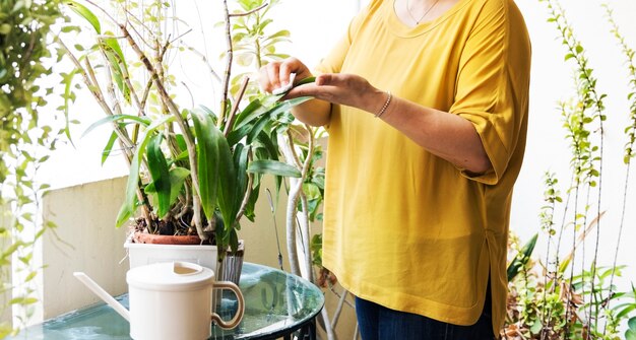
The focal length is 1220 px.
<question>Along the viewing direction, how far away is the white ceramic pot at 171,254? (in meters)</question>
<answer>The camera is 2.304m from the white ceramic pot at 171,254.</answer>
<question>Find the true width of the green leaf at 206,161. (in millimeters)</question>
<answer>About 36mm.</answer>
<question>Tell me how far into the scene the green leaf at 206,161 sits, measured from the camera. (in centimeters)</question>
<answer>Somewhere near 216.9cm.</answer>
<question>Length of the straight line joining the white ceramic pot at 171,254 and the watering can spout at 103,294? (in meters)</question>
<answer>Best guess: 0.187m.</answer>
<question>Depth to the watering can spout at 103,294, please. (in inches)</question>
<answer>I'd estimate 85.1in.</answer>
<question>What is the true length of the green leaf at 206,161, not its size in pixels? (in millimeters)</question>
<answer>190mm.</answer>
